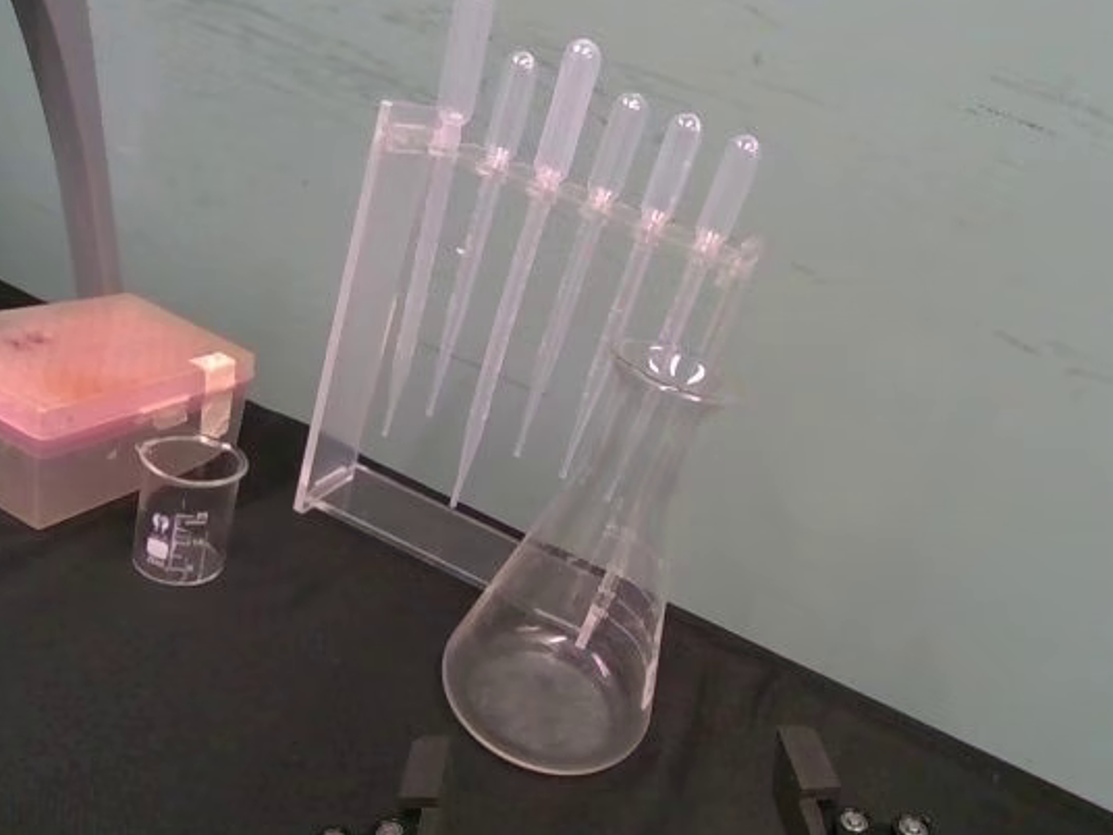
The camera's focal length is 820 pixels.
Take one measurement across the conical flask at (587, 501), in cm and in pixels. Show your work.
Actual size ≈ 15.8 cm
Edge pixels: (529, 767), (622, 345)
Apparent size = √((622 - 529)² + (767 - 345)²) = 432 px
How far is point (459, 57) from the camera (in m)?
0.320
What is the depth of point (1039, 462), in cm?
56.8
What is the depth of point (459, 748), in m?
0.298
